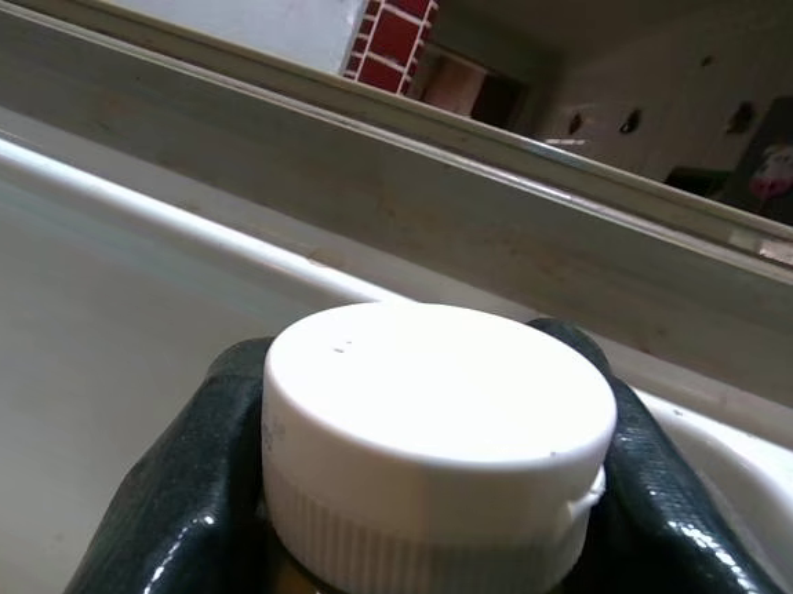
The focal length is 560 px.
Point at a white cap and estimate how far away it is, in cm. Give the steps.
Pixel: (436, 434)
Edges: (264, 442), (603, 479)
Span in the image = sqrt((603 - 264)^2 + (479 - 442)^2) = 341 px
Actual span: about 3.6 cm
Distance from the camera = focal length * actual span / span in the image = 560 * 3.6 / 341 = 5.9 cm
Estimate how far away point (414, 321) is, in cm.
7.5
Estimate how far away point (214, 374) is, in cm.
7.6
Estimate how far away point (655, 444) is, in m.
0.07
